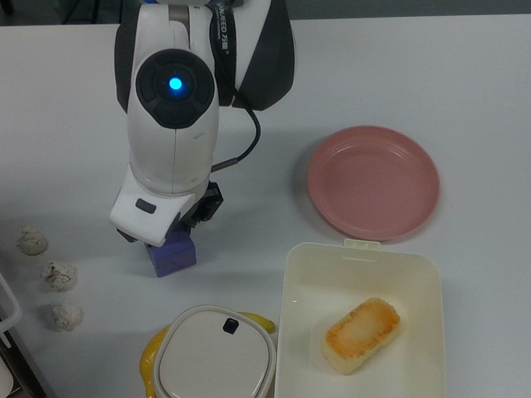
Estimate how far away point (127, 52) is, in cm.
60.5
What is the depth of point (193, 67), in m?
0.555
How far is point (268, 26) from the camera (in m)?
0.618
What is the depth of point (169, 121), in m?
0.549
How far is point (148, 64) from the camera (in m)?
0.552
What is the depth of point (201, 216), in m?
0.848
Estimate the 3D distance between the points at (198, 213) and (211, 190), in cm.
5.2
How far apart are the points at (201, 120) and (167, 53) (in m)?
0.065
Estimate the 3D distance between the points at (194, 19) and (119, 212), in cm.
20.7
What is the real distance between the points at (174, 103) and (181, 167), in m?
0.075
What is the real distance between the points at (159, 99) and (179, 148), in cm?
4.9
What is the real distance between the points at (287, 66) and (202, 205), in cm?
26.6
